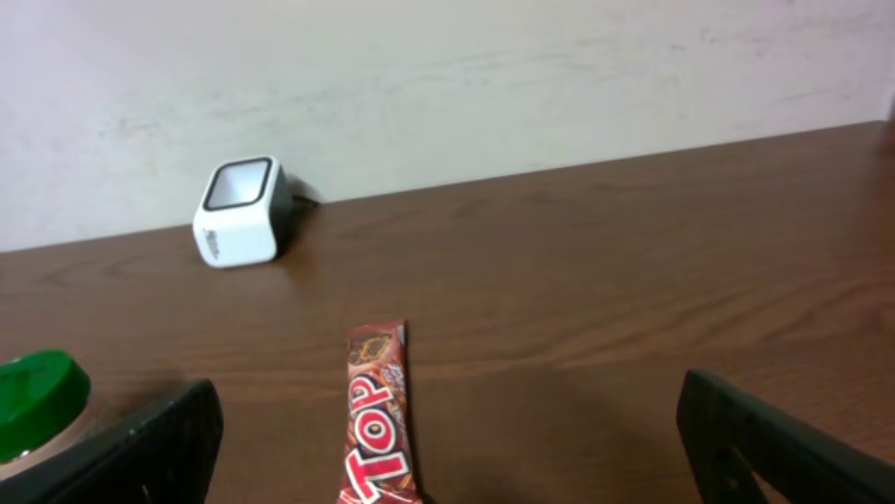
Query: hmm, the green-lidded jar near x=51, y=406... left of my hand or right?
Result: Left.
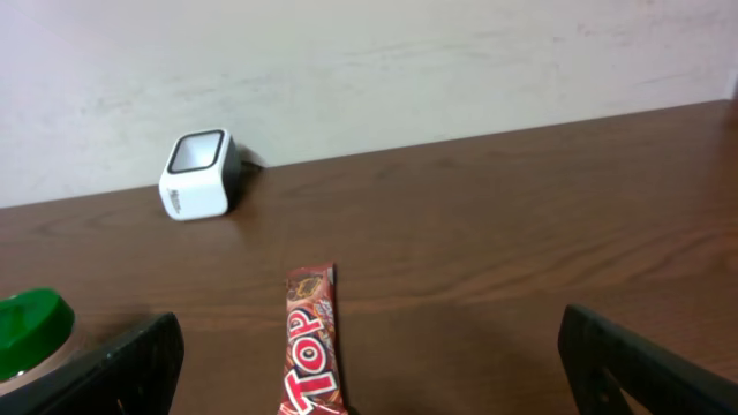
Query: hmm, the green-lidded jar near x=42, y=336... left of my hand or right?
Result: Left.
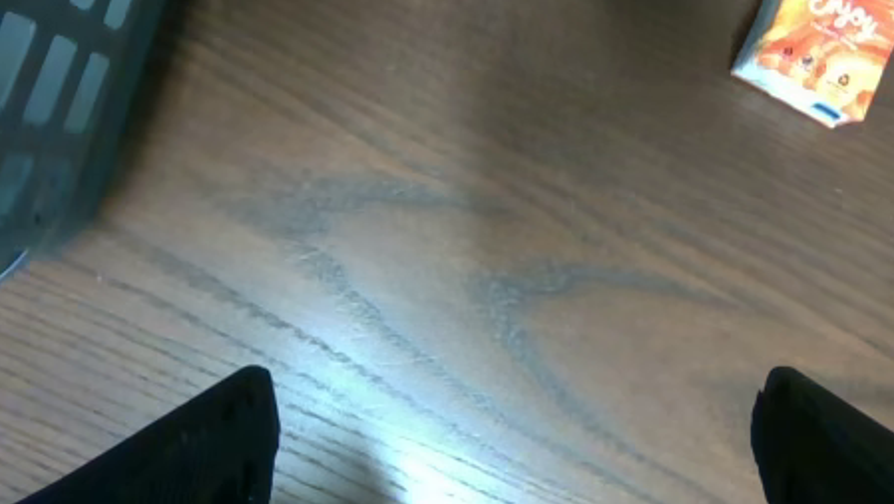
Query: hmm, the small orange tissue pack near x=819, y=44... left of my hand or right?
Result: Right.
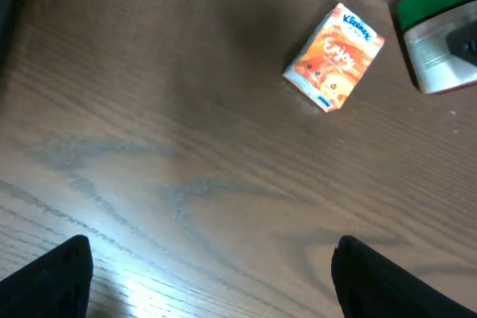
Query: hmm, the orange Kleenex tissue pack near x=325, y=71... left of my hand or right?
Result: Right.
